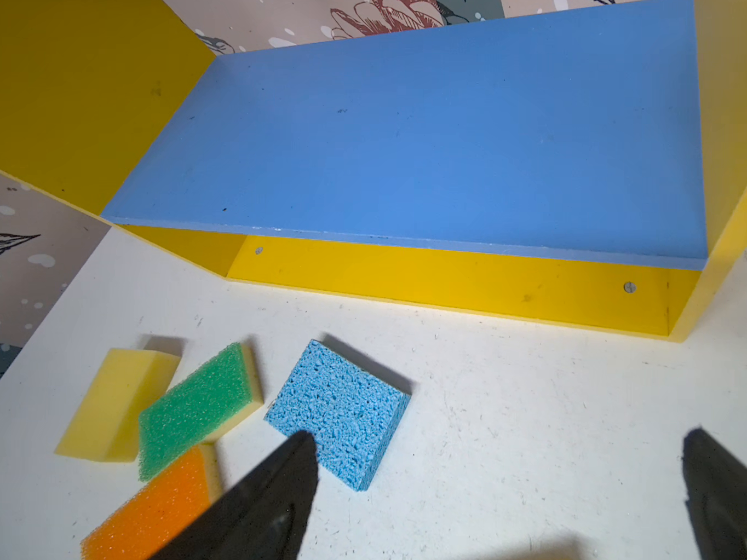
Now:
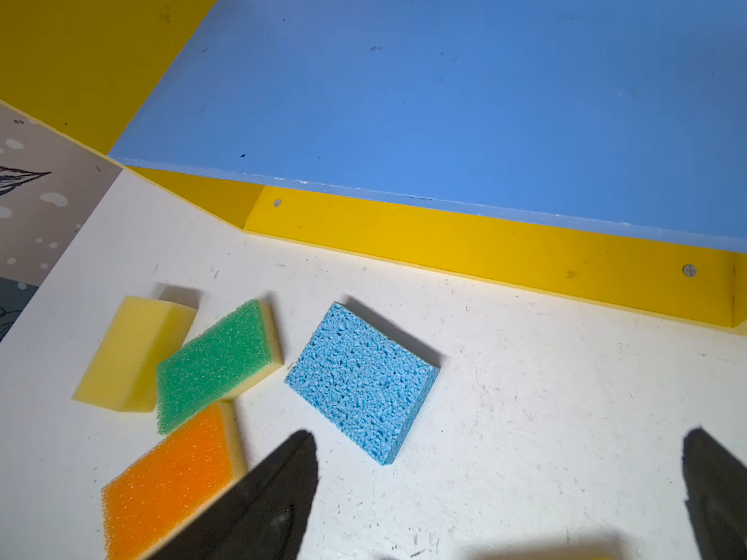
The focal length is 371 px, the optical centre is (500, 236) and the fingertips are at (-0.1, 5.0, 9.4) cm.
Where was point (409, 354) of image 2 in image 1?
[382, 383]
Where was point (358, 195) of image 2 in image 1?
[332, 238]
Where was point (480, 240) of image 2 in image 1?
[445, 272]
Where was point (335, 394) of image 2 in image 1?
[312, 427]
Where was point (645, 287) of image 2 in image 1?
[592, 305]
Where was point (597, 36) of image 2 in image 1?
[531, 93]
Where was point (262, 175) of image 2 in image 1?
[241, 226]
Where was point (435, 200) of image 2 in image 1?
[390, 237]
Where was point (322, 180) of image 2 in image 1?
[294, 227]
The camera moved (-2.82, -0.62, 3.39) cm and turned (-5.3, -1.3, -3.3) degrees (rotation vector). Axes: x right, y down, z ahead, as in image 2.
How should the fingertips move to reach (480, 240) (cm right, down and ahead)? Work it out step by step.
Match in image 1: (445, 272)
Lens distortion: small
With the camera's turn undone = (445, 272) rotated by (5.3, 1.3, 3.3) degrees = (453, 235)
Shift in x = 453 - 480 = -27 px
Pixels from centre = 453 - 500 = -47 px
Depth = (focal length * move right - pixels from centre * move ahead) / shift = (371 * (-2.82) - (-47) * 3.39) / (-27) = (-1046.22 - (-159.33)) / (-27) = -886.89 / (-27) = 32.8 cm
Right of the camera = (x - centre x) * depth / focal length = (480 - 500) * 32.8 / 371 = -1.8 cm
Down from the camera = (y - centre y) * depth / focal length = (240 - 236) * 32.8 / 371 = 0.4 cm
From the fingertips = (right, down, depth) - fingertips = (-1.8, 0.4, 32.8) - (-0.1, 5.0, 9.4) = (-1.7, -4.6, 23.4) cm
Would closing now pinch that exact spot? no
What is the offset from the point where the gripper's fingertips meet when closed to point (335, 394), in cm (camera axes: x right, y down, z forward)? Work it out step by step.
Match in image 1: (312, 427)
Lens distortion: small, but non-square pixels can throw off triangulation
Depth ~ 31.1 cm
Right of the camera ~ -13.9 cm
Down from the camera ~ 12.5 cm
From the fingertips = (right, down, depth) - fingertips = (-13.9, 12.5, 31.1) - (-0.1, 5.0, 9.4) = (-13.8, 7.5, 21.7) cm
Would closing now pinch that exact spot? no
